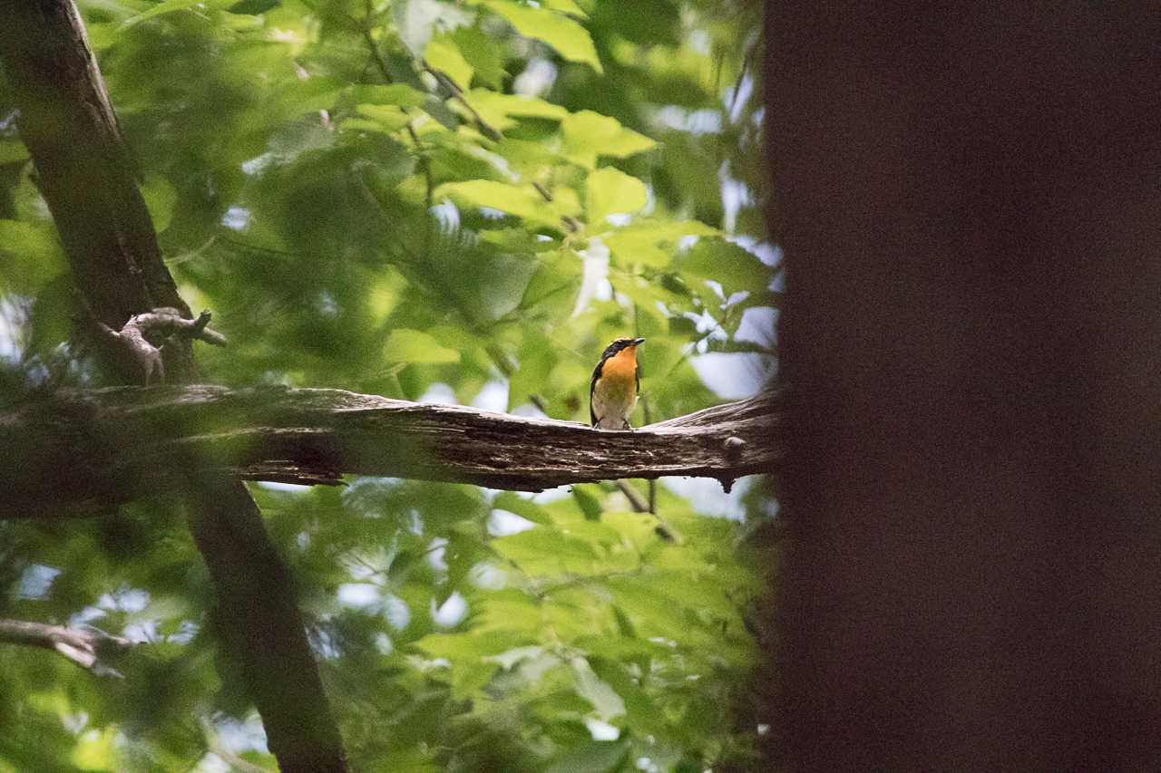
What's the range from the camera to the thin branch at (x=464, y=102) (m)? Roughly is fine. Answer in JSON.
=> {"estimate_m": 1.6}
